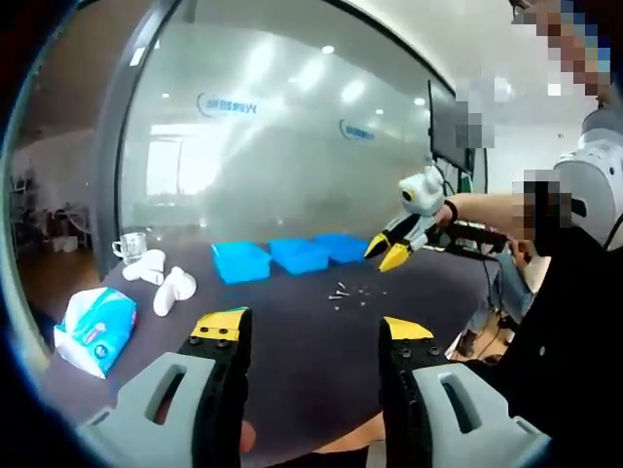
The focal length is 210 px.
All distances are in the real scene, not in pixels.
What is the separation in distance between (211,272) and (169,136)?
0.501m

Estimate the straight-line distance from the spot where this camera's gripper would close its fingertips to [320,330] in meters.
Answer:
0.191

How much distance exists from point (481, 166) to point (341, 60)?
3.641m

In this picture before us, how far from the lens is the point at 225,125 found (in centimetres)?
63.5

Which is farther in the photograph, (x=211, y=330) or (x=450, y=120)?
(x=450, y=120)

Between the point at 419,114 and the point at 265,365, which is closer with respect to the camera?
the point at 265,365

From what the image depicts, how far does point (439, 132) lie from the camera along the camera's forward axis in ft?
2.499

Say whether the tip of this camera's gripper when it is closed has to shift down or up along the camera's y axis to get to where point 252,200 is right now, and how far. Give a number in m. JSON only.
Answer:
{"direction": "up", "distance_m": 0.148}

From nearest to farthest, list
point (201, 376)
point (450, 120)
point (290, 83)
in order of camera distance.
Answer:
point (201, 376) < point (290, 83) < point (450, 120)

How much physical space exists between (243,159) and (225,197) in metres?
0.155

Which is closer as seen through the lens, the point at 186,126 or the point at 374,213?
the point at 186,126

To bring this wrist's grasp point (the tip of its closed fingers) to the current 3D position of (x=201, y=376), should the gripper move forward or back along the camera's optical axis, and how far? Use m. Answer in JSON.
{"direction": "back", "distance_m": 0.074}

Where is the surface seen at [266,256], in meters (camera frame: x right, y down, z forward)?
(-0.122, 0.073, 0.479)

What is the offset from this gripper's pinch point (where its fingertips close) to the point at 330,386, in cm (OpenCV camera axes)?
(1.7, 12.3, 5.0)

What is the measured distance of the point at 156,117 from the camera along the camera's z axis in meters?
0.480

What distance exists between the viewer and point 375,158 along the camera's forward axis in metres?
1.064

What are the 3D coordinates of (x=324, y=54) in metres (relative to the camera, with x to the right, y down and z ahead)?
(0.036, -0.866, 0.773)

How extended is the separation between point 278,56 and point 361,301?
0.972 metres

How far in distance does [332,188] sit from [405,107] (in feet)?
2.835

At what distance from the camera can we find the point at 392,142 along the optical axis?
44.42 inches

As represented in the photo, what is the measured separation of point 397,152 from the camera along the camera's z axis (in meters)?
1.164

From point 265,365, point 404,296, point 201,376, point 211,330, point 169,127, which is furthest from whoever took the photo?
point 169,127

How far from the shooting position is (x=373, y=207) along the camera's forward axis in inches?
43.80

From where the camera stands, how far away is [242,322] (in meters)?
0.096

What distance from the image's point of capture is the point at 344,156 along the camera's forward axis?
0.947 m

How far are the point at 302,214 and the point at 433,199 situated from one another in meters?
0.621

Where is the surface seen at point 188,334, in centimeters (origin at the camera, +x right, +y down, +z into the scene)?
(-18.5, 15.5, 22.2)
